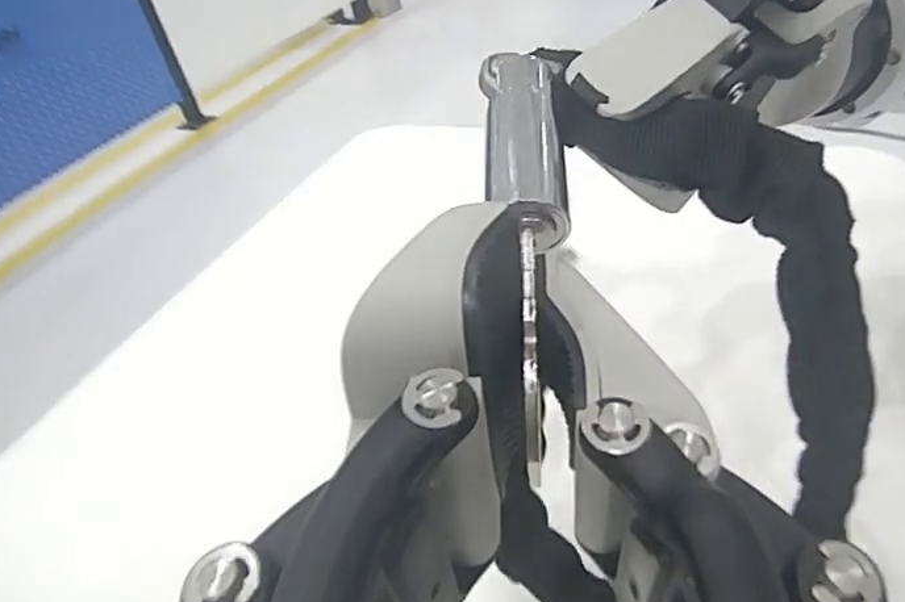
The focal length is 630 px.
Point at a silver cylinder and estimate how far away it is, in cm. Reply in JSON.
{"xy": [525, 153], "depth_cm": 14.1}
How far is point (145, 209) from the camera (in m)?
2.19
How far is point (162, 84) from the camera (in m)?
2.62
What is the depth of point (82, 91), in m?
2.32
